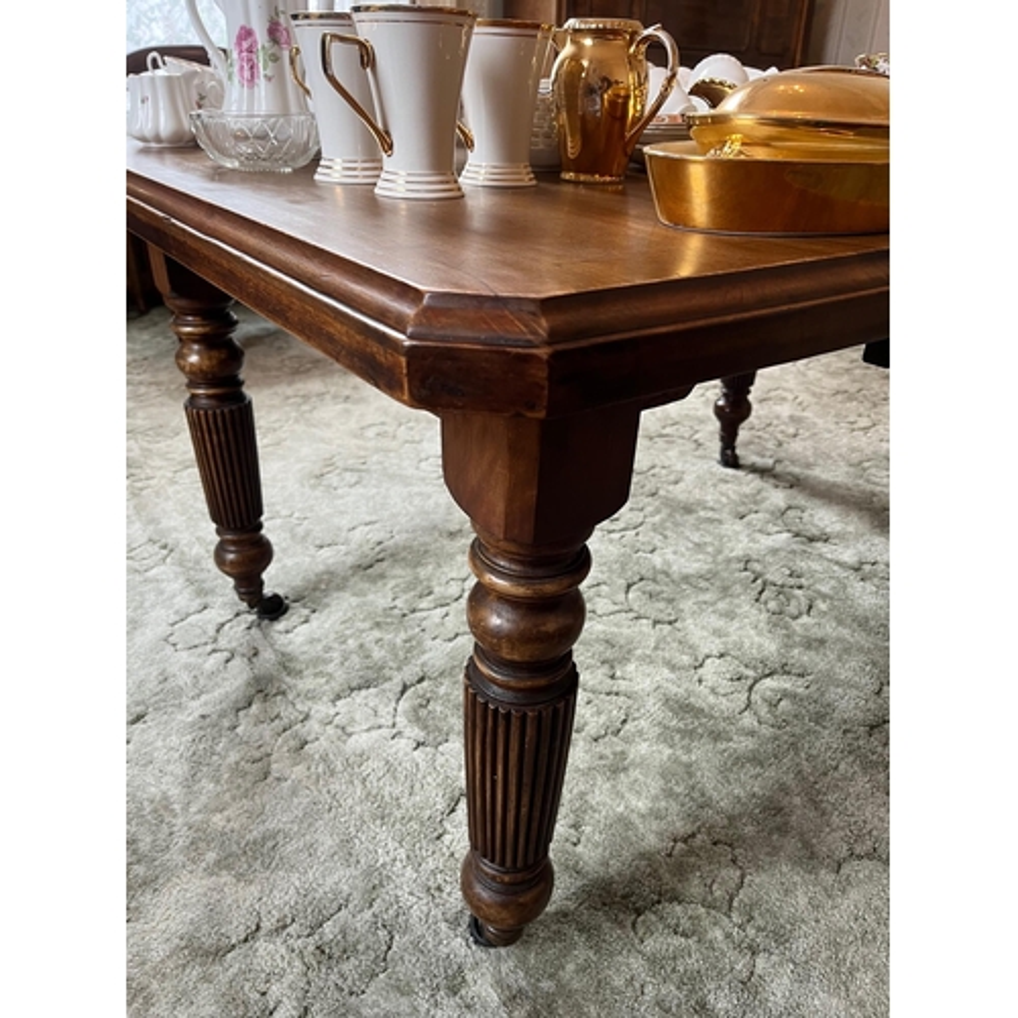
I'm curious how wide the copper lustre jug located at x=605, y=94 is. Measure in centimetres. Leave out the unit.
11.5
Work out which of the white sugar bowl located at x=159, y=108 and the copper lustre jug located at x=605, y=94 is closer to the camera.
copper lustre jug
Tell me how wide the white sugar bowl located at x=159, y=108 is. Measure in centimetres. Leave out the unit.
9.7
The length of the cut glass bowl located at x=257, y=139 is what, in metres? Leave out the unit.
0.133
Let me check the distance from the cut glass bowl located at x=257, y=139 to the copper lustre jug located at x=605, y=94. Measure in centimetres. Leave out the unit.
37.8
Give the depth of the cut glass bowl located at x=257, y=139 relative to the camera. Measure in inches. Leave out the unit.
54.3
